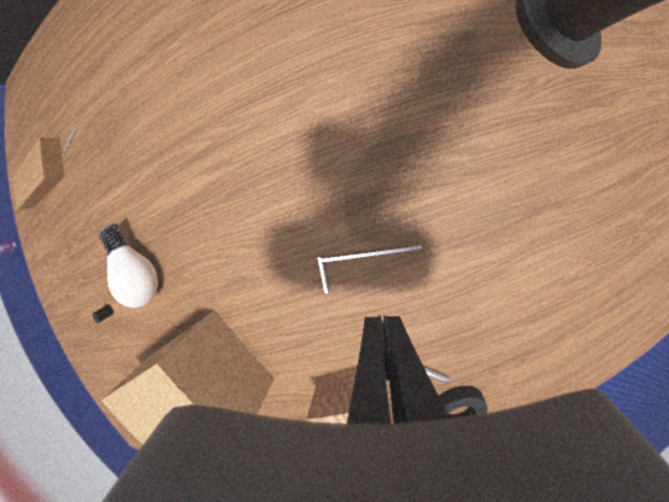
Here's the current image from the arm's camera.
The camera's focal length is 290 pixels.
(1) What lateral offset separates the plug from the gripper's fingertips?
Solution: 6.3 cm to the right
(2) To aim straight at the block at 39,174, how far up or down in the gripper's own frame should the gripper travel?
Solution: 9.5 cm up
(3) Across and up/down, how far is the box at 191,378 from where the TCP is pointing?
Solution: 13.8 cm to the left, 7.5 cm down
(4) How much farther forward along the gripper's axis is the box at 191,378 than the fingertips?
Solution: 2.9 cm
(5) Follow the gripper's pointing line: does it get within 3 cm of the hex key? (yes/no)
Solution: yes
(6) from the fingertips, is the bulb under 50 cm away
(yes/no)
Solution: yes
